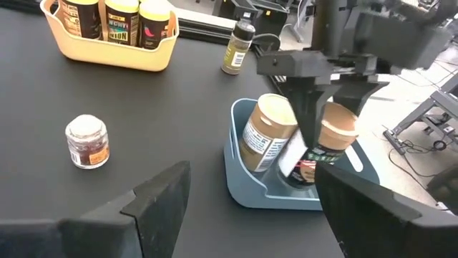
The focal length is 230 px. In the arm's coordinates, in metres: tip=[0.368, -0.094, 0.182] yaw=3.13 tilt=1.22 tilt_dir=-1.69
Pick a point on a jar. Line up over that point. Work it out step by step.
Jar: at (86, 133)
Where the gripper would land: below the picture
Offset right in the picture: about -0.134 m
Offset up in the picture: about 0.109 m
Picture right, in the arm's axes = (cos(yaw), sin(yaw)) = (cos(3.13), sin(3.13)) = (-1.000, 0.012)
Picture up, in the arm's axes = (-sin(yaw), cos(yaw)) = (-0.012, -1.000)
Move = offset right * picture right + offset up * picture up = -0.134 * (-1.000, 0.012) + 0.109 * (-0.012, -1.000) = (0.133, -0.111) m
Target = tip + move = (0.368, -0.094) + (0.133, -0.111) = (0.501, -0.205) m
Distance to move = sqrt(0.133^2 + (-0.111)^2) = 0.173 m
Lined up to begin with (within 0.02 m)? 0.173 >= 0.02, so no
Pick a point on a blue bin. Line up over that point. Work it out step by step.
Blue bin: at (261, 192)
Where the gripper would land: below the picture
Offset right in the picture: about 0.064 m
Offset up in the picture: about 0.080 m
Picture right, in the arm's axes = (cos(yaw), sin(yaw)) = (cos(3.13), sin(3.13)) = (-1.000, 0.012)
Picture up, in the arm's axes = (-sin(yaw), cos(yaw)) = (-0.012, -1.000)
Move = offset right * picture right + offset up * picture up = 0.064 * (-1.000, 0.012) + 0.080 * (-0.012, -1.000) = (-0.065, -0.079) m
Target = tip + move = (0.368, -0.094) + (-0.065, -0.079) = (0.303, -0.173) m
Distance to move = sqrt((-0.065)^2 + (-0.079)^2) = 0.102 m
Lined up to begin with (within 0.02 m)? 0.102 >= 0.02, so no
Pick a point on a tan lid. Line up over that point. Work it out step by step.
Tan lid: at (275, 108)
Where the gripper would land: below the picture
Offset right in the picture: about 0.067 m
Offset up in the picture: about 0.161 m
Picture right, in the arm's axes = (cos(yaw), sin(yaw)) = (cos(3.13), sin(3.13)) = (-1.000, 0.012)
Picture up, in the arm's axes = (-sin(yaw), cos(yaw)) = (-0.012, -1.000)
Move = offset right * picture right + offset up * picture up = 0.067 * (-1.000, 0.012) + 0.161 * (-0.012, -1.000) = (-0.069, -0.160) m
Target = tip + move = (0.368, -0.094) + (-0.069, -0.160) = (0.299, -0.254) m
Distance to move = sqrt((-0.069)^2 + (-0.160)^2) = 0.174 m
Lined up to begin with (within 0.02 m)? 0.174 >= 0.02, so no
